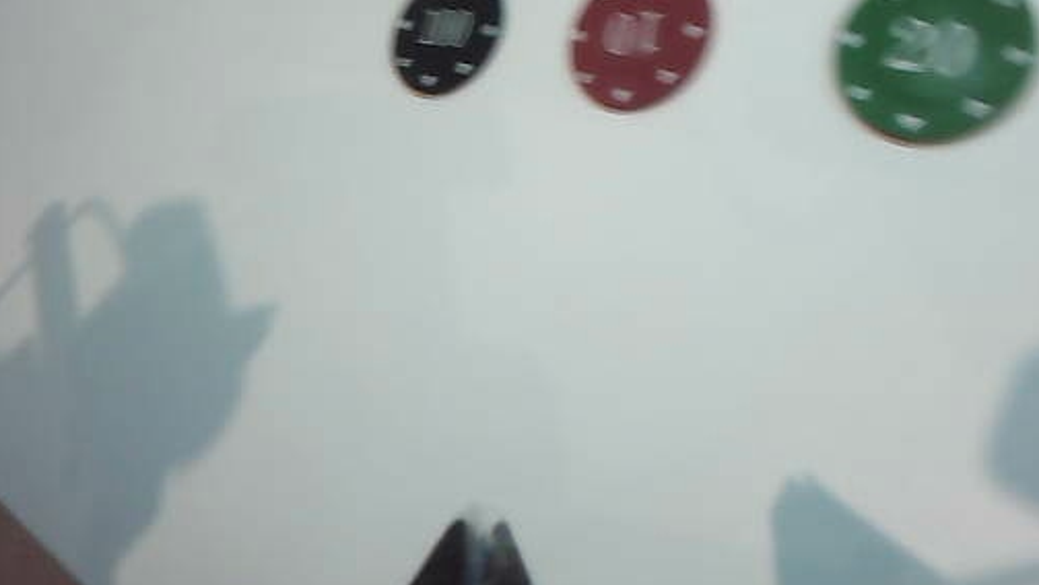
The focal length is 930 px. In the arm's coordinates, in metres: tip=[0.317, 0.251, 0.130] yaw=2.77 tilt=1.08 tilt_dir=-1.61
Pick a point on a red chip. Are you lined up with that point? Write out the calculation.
Red chip: at (644, 27)
Where the gripper would land, going straight down: (798, 564)
Offset right in the image ≈ -0.026 m
Offset up in the image ≈ 0.120 m
Image right, in the arm's axes = (cos(yaw), sin(yaw)) = (cos(2.77), sin(2.77)) = (-0.932, 0.363)
Image up, in the arm's axes = (-sin(yaw), cos(yaw)) = (-0.363, -0.932)
Move = offset right * image right + offset up * image up = -0.026 * (-0.932, 0.363) + 0.120 * (-0.363, -0.932) = (-0.019, -0.121) m
Goal = tip + move = (0.317, 0.251) + (-0.019, -0.121) = (0.298, 0.130) m
Length of the move = sqrt((-0.019)^2 + (-0.121)^2) = 0.122 m
Lined up (within 0.02 m)? 0.122 >= 0.02, so no
